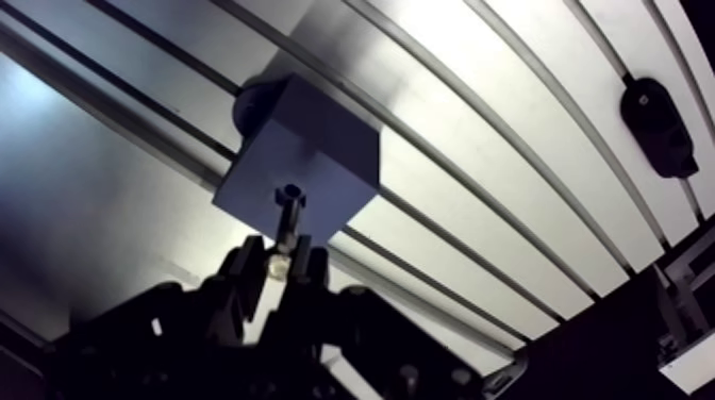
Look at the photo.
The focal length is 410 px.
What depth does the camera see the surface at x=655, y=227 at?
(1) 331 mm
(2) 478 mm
1
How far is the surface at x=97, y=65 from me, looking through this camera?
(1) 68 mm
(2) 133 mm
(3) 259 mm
3
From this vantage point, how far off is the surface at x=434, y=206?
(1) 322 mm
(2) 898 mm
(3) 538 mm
1
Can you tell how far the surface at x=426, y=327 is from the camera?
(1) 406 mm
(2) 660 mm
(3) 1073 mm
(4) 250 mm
1
